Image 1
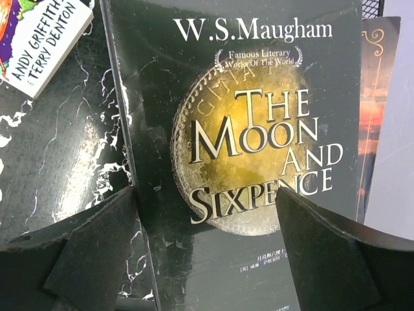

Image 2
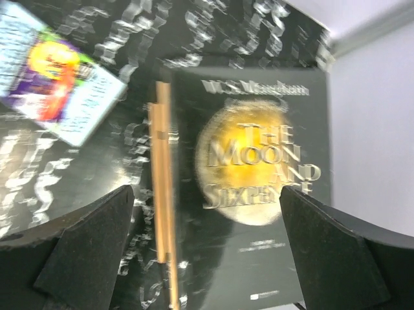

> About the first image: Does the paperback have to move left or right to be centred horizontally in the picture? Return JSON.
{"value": "left"}
